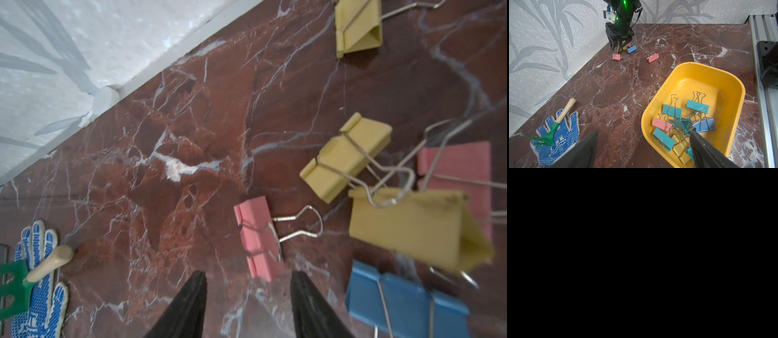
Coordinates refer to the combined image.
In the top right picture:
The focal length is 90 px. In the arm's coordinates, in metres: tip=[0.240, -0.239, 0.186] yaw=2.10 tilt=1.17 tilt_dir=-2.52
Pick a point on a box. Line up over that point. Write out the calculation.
Box: pixel (713, 81)
Where the gripper would land: (655, 151)
Error right in the picture ~ 0.179 m
Error up in the picture ~ 0.158 m
Picture right, in the arm's axes = (cos(yaw), sin(yaw)) = (cos(2.10), sin(2.10)) = (-0.505, 0.863)
Picture up, in the arm's axes = (-sin(yaw), cos(yaw)) = (-0.863, -0.505)
Move = error right * picture right + error up * picture up = 0.179 * (-0.505, 0.863) + 0.158 * (-0.863, -0.505) = (-0.227, 0.075) m
New position = tip + move = (0.240, -0.239) + (-0.227, 0.075) = (0.013, -0.164) m
Length of the move = sqrt((-0.227)**2 + 0.075**2) = 0.239 m
Lined up already (within 0.02 m)? 0.239 >= 0.02, so no
